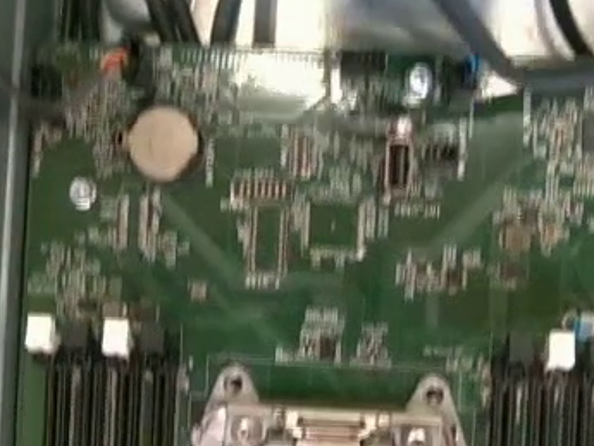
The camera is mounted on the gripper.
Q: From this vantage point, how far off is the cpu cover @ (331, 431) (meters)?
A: approx. 0.181 m
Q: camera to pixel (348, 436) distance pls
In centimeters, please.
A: approx. 18.0 cm
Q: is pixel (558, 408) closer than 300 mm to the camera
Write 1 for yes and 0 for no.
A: 1
